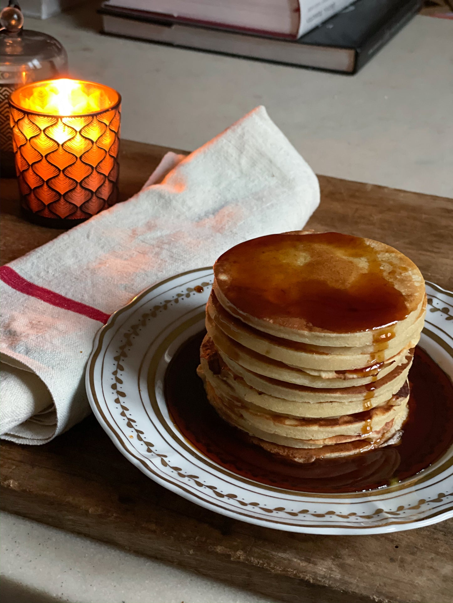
How much jaw opening does the candle holder require, in inches? Just the number.
Answer:
3
Guess the length of the candle holder. (in inches) Just the number.
Answer:
4
Please report the distance between the lens and the candle holder. (in inches) Just the number.
Answer:
26
